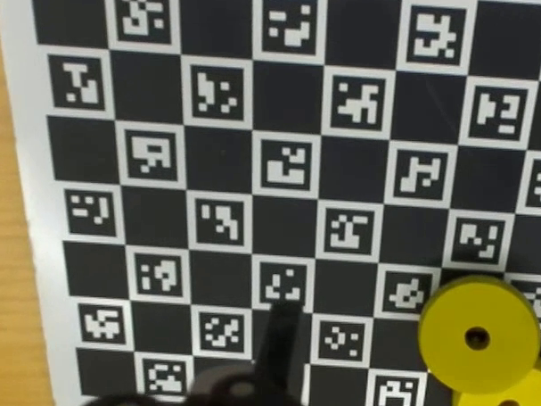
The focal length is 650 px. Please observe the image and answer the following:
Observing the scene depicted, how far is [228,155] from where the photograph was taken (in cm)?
19.8

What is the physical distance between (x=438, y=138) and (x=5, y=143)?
0.138 m

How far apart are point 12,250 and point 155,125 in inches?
3.00

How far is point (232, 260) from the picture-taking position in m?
0.210

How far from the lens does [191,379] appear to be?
0.754 ft

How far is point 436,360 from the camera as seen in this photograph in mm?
196

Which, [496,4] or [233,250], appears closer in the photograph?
[496,4]

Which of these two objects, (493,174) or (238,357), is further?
(238,357)

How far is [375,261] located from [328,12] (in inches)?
2.98

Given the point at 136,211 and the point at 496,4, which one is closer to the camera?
the point at 496,4

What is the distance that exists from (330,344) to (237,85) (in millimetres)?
90

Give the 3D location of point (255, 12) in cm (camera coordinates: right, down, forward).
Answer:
(-0.4, -5.1, 18.2)

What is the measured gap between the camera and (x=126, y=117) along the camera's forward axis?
0.198 meters

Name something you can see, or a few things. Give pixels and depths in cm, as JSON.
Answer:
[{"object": "yellow holed discs", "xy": [483, 307], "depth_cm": 18.9}]

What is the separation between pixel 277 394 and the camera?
0.113m

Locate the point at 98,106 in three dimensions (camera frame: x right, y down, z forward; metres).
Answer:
(-0.049, -0.028, 0.198)

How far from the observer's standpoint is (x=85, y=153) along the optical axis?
20.4 cm

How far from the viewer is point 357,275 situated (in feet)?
0.675
